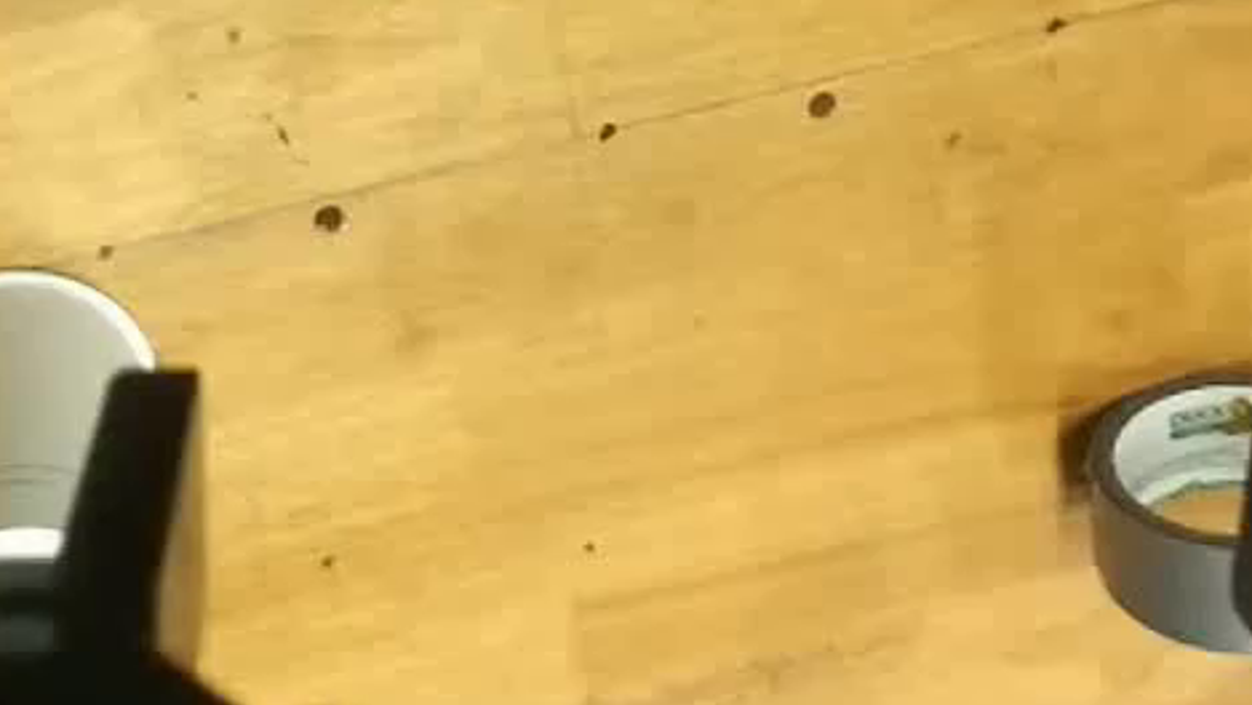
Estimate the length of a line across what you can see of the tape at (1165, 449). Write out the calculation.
True size ≈ 8.7 cm
Edge pixels: (1169, 636), (1172, 382)
Apparent size = √((1172 − 1169)² + (636 − 382)²) = 254 px
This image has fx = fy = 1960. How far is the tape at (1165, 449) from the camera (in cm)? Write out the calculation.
Distance from the camera = focal length × true size / apparent size = 1960 × 8.7 / 254 = 67.1 cm
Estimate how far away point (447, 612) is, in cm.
69.2
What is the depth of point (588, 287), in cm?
63.9
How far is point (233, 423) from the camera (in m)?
0.644
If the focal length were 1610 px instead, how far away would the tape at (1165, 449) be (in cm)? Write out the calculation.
Distance from the camera = focal length × true size / apparent size = 1610 × 8.7 / 254 = 55.1 cm
